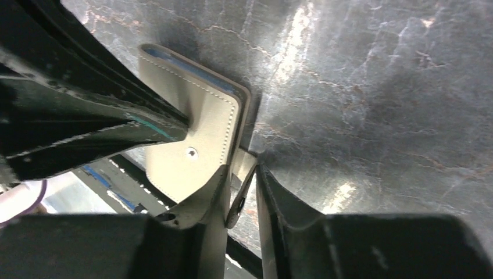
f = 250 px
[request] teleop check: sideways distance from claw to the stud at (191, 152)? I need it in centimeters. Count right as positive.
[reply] -3.5
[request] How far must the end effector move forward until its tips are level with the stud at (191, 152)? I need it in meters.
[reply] 0.018
